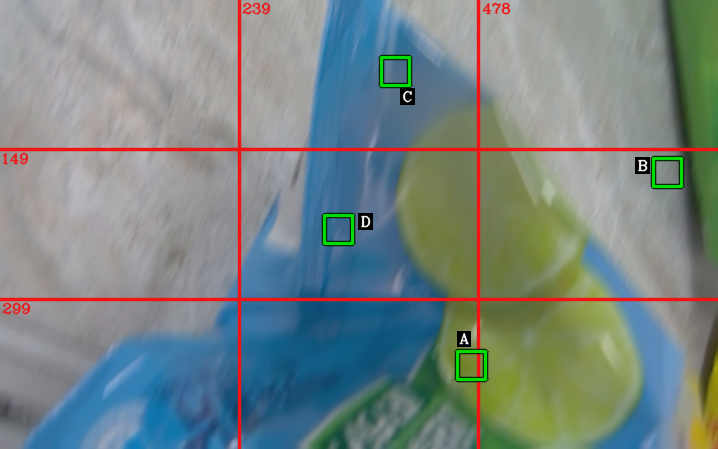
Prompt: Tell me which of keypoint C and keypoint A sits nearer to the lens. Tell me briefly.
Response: Keypoint A is closer to the camera.

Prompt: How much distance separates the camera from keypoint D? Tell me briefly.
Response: Roughly 118 millimeters from the viewpoint.

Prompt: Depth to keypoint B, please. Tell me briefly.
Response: That's 290 millimeters.

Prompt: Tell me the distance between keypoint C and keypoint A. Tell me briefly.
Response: They're about 70 millimeters apart.

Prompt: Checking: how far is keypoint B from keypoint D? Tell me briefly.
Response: Around 255 millimeters, point to point.

